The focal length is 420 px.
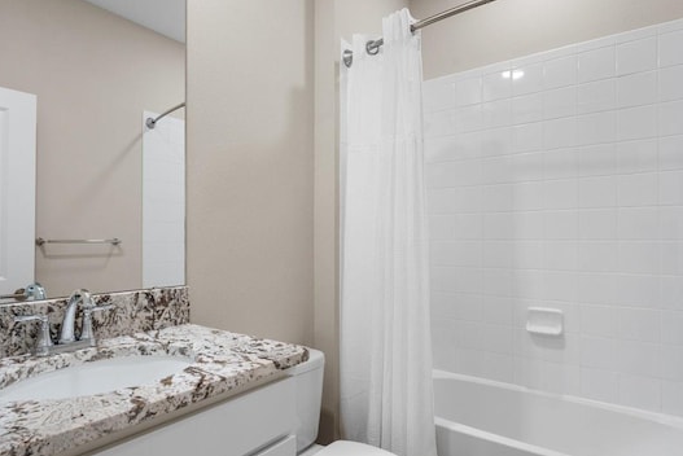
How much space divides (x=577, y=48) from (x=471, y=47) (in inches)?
20.8

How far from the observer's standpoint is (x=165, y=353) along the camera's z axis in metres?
1.07

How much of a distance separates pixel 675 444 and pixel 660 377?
0.26 m

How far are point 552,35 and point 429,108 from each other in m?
0.68

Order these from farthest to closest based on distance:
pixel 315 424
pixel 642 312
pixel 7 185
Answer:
pixel 642 312 > pixel 315 424 > pixel 7 185

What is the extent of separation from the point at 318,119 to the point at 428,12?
3.92 ft

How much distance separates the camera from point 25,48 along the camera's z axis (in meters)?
1.01

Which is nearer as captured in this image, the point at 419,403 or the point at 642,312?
the point at 419,403

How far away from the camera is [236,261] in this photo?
61.0 inches

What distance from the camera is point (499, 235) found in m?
2.24

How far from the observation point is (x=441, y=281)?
2.41 m

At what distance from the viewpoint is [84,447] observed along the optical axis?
638 millimetres

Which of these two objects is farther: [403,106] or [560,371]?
[560,371]

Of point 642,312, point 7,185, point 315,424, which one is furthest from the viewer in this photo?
point 642,312

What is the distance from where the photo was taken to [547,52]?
214cm

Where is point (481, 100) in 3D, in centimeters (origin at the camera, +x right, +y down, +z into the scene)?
(75, -69, 232)

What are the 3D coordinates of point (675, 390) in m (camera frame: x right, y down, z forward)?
(1.39, 0.68, 1.83)

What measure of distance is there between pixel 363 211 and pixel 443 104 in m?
1.09

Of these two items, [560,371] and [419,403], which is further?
[560,371]

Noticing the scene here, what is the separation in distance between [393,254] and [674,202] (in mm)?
1238

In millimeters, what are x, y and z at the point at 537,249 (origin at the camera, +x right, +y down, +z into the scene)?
(967, 107, 2146)

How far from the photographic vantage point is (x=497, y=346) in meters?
2.23

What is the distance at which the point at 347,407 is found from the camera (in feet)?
5.73
